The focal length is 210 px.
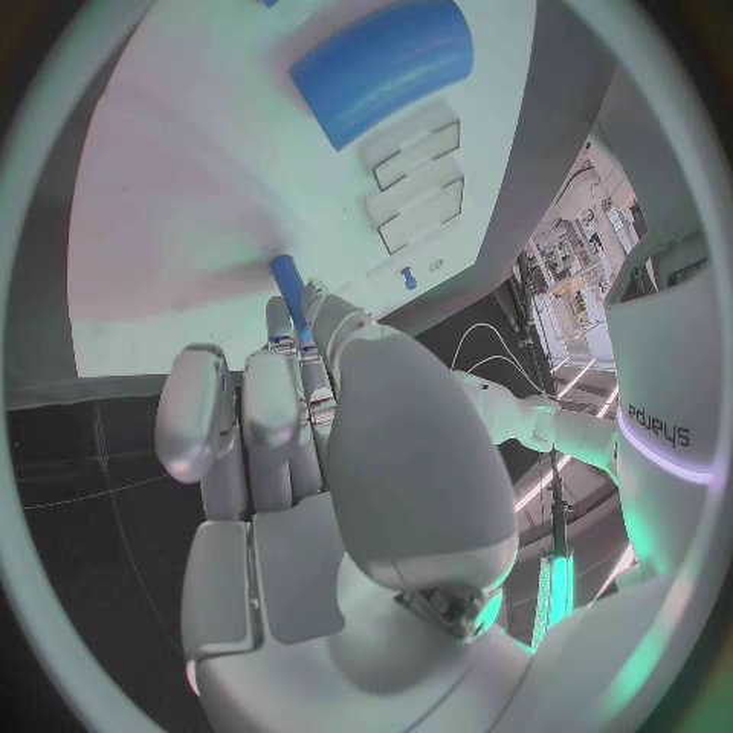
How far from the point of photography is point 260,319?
0.203 metres

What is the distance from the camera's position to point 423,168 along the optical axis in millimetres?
103

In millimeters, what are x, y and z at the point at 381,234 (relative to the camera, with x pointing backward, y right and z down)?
(-140, 16, -77)

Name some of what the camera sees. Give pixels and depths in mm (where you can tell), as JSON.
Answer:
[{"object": "thin blue peg", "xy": [290, 298], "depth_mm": 131}, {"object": "thick cylinder", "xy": [384, 66]}, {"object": "board", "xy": [170, 200]}]

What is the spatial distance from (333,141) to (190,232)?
3.46 inches

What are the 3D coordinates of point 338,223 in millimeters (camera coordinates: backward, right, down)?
(-137, -15, -83)

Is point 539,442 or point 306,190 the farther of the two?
point 539,442

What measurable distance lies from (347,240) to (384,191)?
0.053 meters

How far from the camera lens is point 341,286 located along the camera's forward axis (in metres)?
0.216

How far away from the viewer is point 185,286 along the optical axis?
11.2cm

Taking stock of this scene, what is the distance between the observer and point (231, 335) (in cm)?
19.9

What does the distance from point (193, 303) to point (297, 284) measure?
90 mm

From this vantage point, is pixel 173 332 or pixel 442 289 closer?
pixel 173 332

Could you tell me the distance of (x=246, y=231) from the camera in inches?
4.19

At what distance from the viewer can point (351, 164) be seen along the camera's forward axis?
9.8 centimetres

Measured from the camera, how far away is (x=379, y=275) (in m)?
0.227

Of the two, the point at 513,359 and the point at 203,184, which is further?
the point at 513,359

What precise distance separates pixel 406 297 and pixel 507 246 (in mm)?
224
